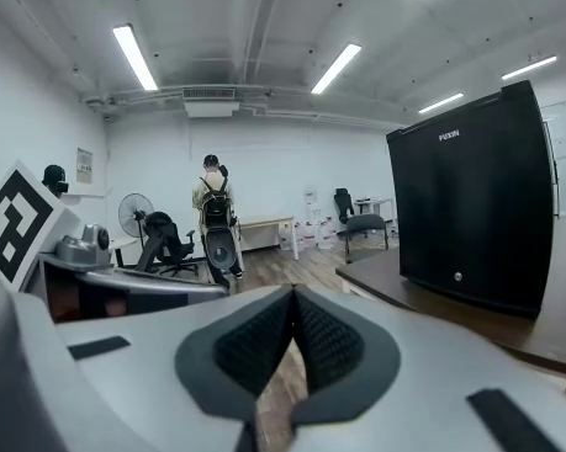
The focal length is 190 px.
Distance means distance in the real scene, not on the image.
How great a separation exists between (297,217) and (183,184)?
2.436 m

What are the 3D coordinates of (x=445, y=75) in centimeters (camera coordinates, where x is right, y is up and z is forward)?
(396.4, 349.7, 264.2)

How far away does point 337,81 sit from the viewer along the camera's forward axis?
3.446m

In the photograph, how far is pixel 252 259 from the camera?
3485mm

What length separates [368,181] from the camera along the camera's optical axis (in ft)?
14.730

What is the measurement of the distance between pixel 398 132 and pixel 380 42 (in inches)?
144.35

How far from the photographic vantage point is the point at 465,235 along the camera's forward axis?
1.097 ft

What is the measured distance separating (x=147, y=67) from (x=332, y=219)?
4323mm

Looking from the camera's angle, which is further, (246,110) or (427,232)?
(246,110)

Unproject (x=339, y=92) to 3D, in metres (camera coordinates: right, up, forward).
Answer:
(1.222, 2.866, 3.297)

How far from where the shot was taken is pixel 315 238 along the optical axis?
12.611 feet

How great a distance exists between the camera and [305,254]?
346.2 centimetres

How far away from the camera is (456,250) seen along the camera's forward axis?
0.361m

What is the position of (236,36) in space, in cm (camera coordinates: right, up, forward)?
(-73.6, 266.9, 182.3)

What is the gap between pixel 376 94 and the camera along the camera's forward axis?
150.38 inches

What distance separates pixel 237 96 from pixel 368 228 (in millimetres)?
3187

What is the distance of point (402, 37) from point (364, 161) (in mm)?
2997

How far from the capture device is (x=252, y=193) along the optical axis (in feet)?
12.193

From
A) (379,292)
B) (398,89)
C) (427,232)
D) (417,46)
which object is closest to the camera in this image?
(427,232)

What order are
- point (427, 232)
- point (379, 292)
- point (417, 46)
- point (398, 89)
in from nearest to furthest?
point (427, 232) < point (379, 292) < point (417, 46) < point (398, 89)

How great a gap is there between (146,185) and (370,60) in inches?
203.72

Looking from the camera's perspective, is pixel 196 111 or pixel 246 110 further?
pixel 246 110

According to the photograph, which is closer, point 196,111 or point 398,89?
point 196,111
